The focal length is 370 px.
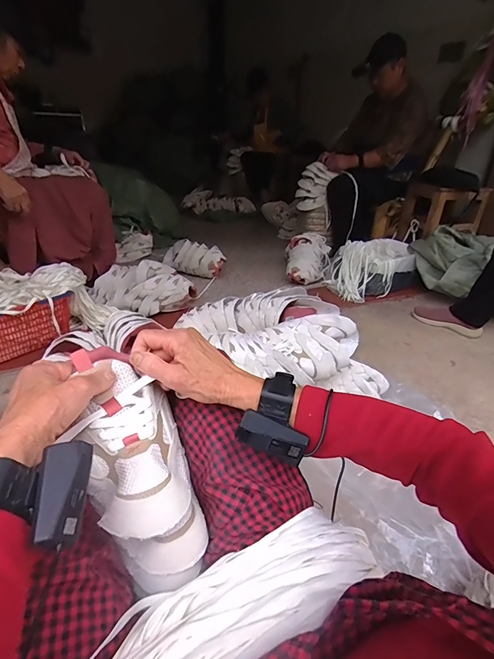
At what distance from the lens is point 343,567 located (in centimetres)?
34.7

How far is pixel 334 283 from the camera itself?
1682mm

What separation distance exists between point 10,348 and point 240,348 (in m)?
0.702

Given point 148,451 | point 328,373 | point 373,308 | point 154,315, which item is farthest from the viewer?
point 373,308

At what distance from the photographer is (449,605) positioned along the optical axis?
8.76 inches

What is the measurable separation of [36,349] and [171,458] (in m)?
0.966

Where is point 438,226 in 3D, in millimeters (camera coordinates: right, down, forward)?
(869, -466, 1683)

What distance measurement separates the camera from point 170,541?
373mm

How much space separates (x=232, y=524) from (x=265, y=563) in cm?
5.6

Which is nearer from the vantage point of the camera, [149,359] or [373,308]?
[149,359]

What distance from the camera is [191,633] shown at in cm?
29.4

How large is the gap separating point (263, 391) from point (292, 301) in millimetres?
696

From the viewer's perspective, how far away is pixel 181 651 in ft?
0.940

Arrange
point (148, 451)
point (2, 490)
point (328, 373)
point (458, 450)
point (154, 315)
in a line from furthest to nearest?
point (154, 315) → point (328, 373) → point (148, 451) → point (458, 450) → point (2, 490)

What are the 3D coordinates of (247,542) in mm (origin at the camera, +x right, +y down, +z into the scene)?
(1, 211, 369)

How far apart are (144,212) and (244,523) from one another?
208.7 centimetres

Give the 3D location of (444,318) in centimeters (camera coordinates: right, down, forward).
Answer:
(79.6, -4.5, 149.4)

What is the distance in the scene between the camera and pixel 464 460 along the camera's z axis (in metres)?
0.315

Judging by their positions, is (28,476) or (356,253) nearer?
(28,476)

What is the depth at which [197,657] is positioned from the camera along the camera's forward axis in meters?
0.275

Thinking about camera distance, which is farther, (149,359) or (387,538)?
(387,538)

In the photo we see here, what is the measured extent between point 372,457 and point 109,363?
29.6 cm

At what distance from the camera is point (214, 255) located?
1732mm
